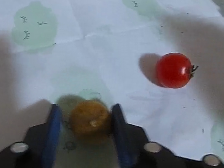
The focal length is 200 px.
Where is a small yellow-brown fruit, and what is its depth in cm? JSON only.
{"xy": [90, 121], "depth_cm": 11.0}
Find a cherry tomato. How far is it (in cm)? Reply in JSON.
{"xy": [173, 69], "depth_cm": 13.7}
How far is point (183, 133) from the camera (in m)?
0.12
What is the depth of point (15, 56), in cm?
15.6
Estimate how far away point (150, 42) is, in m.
0.18
